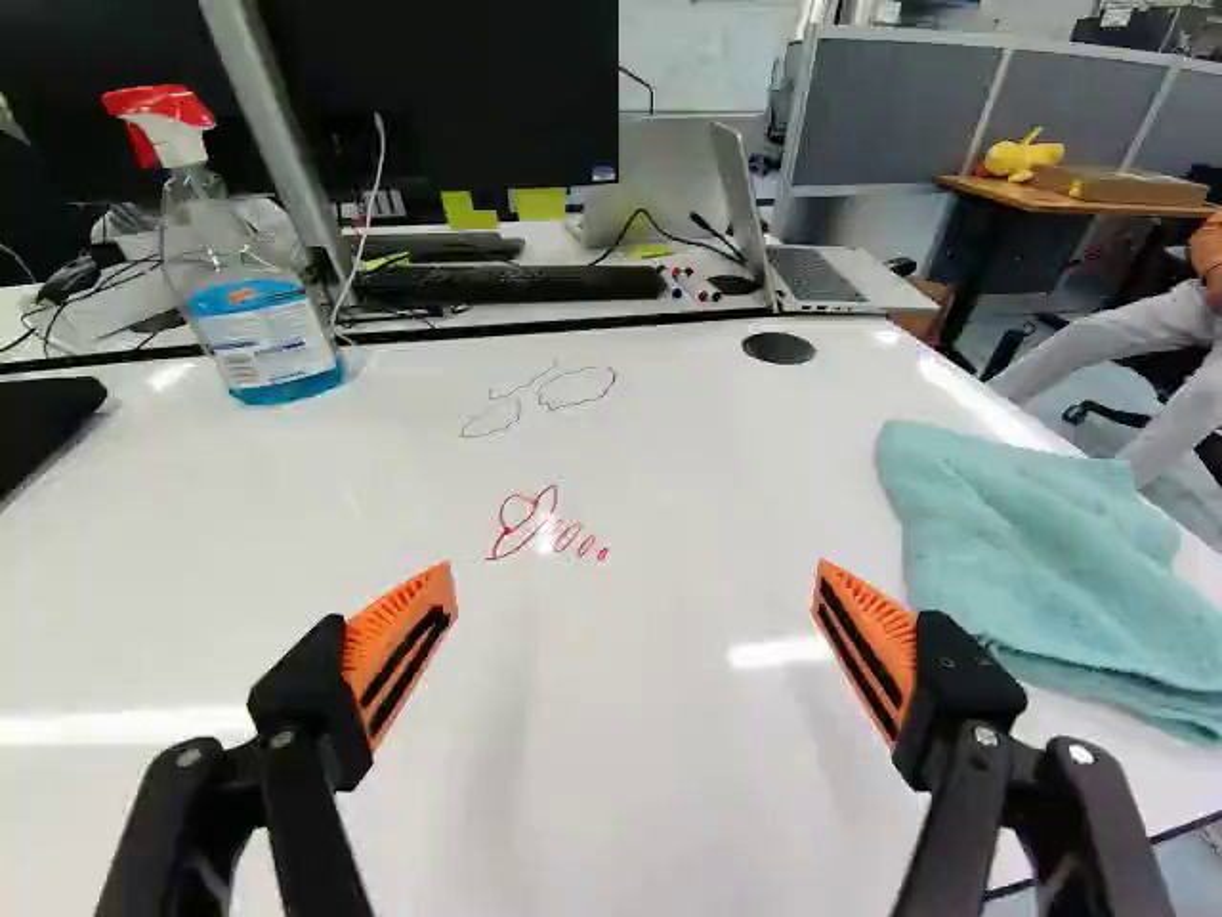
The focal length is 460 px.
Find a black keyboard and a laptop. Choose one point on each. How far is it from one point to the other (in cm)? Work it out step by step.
Black keyboard: pixel (409, 285), depth ≈ 64.4 cm
Laptop: pixel (799, 277), depth ≈ 72.1 cm
Difference across the image ≈ 58.3 cm
Depth difference = 72.1 − 64.4 = 7.7 cm
Distance = √(difference across the image² + depth difference²) = √(58.3² + 7.7²) = 58.8 cm
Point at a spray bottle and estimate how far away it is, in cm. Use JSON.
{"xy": [252, 314], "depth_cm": 40.2}
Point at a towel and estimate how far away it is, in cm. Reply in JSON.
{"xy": [1041, 549], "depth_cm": 29.6}
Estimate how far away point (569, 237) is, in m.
0.973
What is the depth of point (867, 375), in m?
0.521
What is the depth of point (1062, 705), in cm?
23.9
